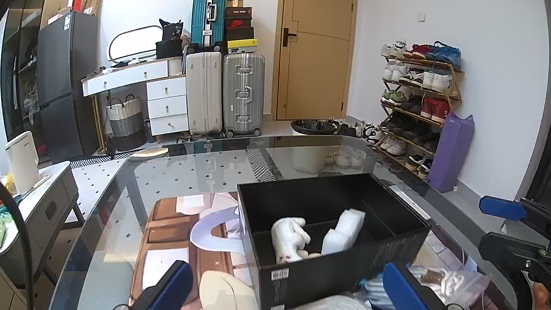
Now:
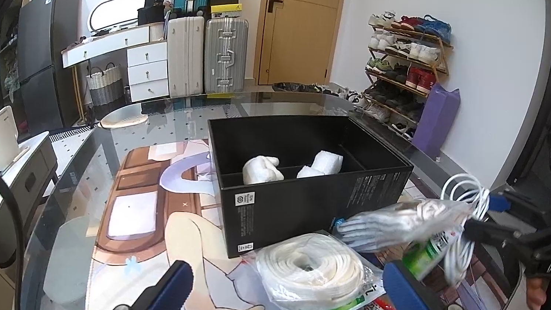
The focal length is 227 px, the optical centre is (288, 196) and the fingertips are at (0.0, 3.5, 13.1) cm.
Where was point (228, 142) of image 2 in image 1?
[257, 204]
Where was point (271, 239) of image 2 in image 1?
[301, 300]
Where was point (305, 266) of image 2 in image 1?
out of view
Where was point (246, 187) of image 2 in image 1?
[281, 265]
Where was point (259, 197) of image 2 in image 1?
[292, 272]
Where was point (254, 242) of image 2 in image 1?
[286, 304]
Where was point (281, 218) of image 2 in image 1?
[310, 284]
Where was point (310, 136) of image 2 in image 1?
[334, 194]
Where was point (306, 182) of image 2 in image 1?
[333, 256]
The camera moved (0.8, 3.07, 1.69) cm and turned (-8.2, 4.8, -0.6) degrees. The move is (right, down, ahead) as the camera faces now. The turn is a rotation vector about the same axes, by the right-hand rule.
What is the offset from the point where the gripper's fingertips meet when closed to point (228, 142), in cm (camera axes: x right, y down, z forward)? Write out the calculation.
Match in image 1: (257, 204)
Lens distortion: too large to triangulate
Estimated depth ≈ 23.3 cm
Right of the camera ≈ -6.4 cm
Down from the camera ≈ -5.7 cm
Offset = (right, down, depth) - fingertips = (-6.4, -5.7, 23.3) - (0.0, 3.5, 13.1) = (-6.4, -9.2, 10.2) cm
Is that point where the fingertips would close? no
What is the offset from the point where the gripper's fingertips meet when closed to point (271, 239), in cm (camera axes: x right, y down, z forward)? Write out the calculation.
Match in image 1: (301, 300)
Lens distortion: too large to triangulate
Estimated depth ≈ 18.0 cm
Right of the camera = (x - centre x) * depth / focal length = (271 - 288) * 18.0 / 227 = -1.3 cm
Down from the camera = (y - centre y) * depth / focal length = (239 - 196) * 18.0 / 227 = 3.4 cm
Offset = (right, down, depth) - fingertips = (-1.3, 3.4, 18.0) - (0.0, 3.5, 13.1) = (-1.3, -0.1, 4.9) cm
Is that point where the fingertips would close? no
